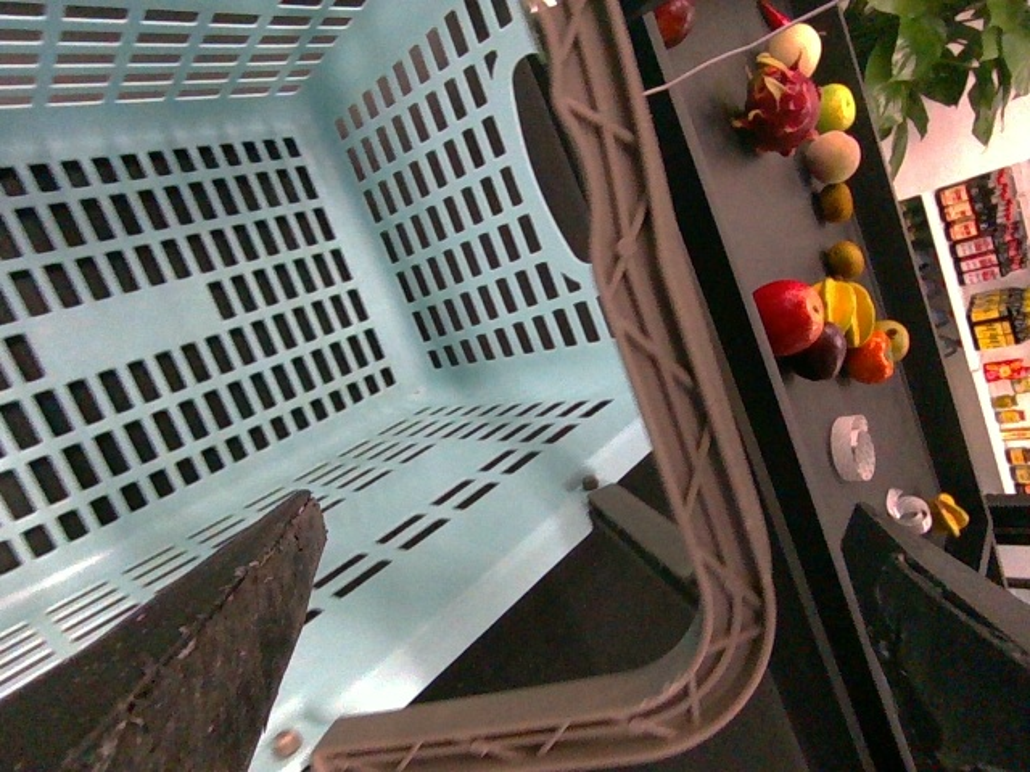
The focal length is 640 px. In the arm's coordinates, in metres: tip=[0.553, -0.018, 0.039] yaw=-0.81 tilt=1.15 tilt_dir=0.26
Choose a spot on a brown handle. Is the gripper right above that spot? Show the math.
Brown handle: at (676, 481)
Where the gripper would land: (61, 600)
Error right in the image ≈ 0.018 m
Error up in the image ≈ 0.008 m
Image right, in the arm's axes = (cos(yaw), sin(yaw)) = (cos(-0.81), sin(-0.81)) = (0.689, -0.724)
Image up, in the arm's axes = (-sin(yaw), cos(yaw)) = (0.724, 0.689)
Move = error right * image right + error up * image up = 0.018 * (0.689, -0.724) + 0.008 * (0.724, 0.689) = (0.018, -0.008) m
Target = tip + move = (0.553, -0.018) + (0.018, -0.008) = (0.571, -0.026) m
Distance to move = sqrt(0.018^2 + (-0.008)^2) = 0.01970 m
Lined up (within 0.02 m)? 0.01970 < 0.02, so yes
